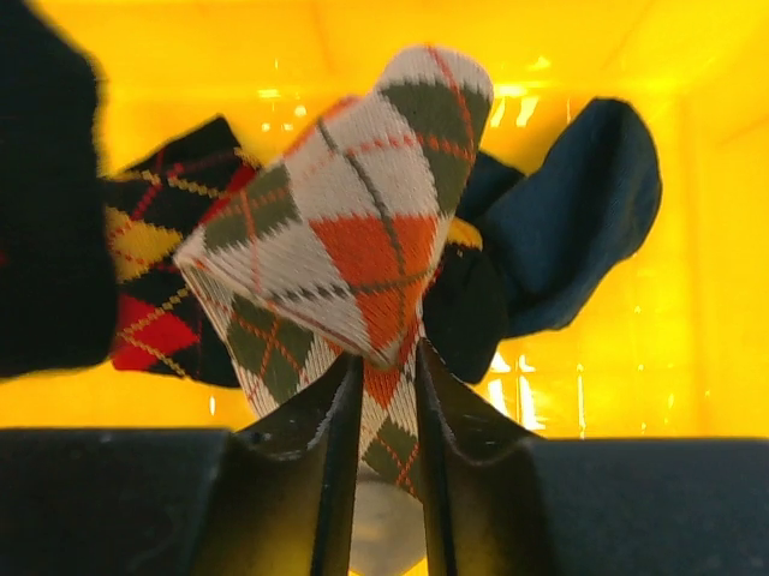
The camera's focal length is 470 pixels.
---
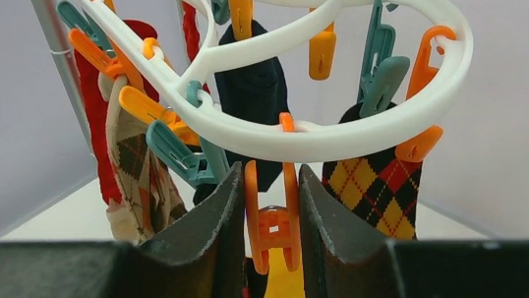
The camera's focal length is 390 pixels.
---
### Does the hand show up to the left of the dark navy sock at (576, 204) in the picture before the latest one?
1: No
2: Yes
2

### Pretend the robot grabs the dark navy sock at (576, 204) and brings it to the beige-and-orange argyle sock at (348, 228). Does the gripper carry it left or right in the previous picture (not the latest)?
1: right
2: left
2

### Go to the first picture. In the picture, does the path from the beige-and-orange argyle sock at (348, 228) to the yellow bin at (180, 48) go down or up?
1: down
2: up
2

